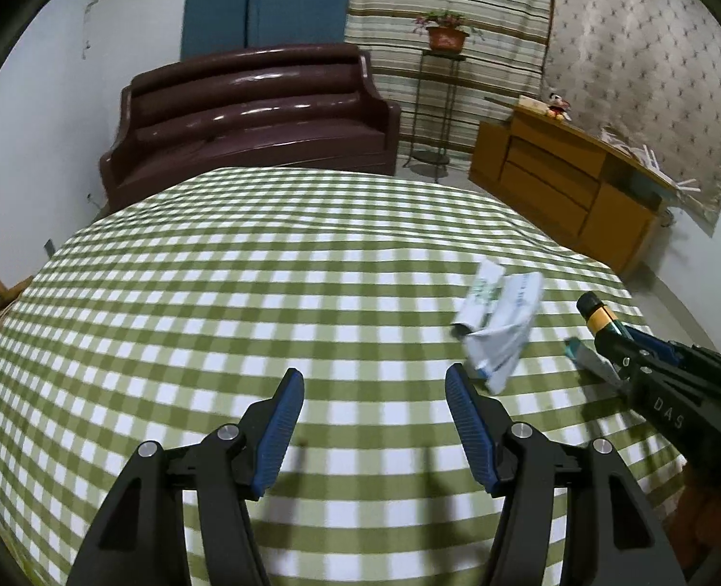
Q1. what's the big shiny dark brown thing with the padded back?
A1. a sofa

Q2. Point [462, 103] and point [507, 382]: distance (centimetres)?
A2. Point [462, 103] and point [507, 382] sit about 230 cm from each other.

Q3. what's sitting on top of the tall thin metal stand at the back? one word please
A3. plant

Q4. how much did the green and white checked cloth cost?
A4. can't tell what the cloth cost just from a photo.

